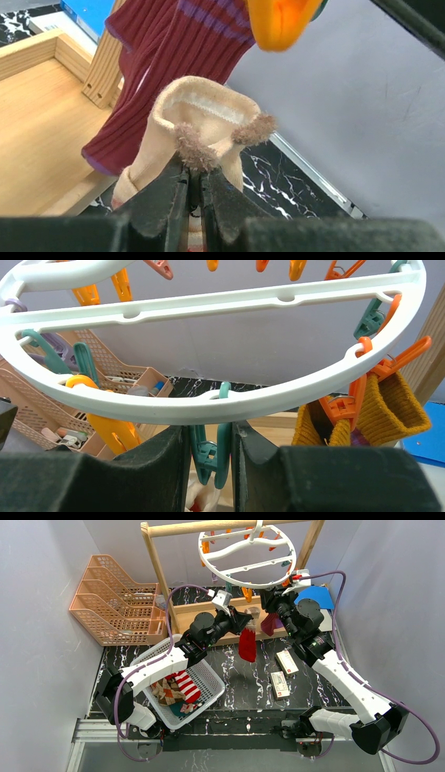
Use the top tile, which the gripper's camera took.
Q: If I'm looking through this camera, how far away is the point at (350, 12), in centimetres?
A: 55.3 centimetres
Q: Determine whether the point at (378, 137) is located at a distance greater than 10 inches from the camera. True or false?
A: true
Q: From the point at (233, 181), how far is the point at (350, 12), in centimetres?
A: 50.5 centimetres
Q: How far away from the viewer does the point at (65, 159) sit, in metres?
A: 0.439 metres
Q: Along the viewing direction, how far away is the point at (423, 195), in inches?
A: 24.5 inches
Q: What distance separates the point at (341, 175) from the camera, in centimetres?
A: 68.8 centimetres
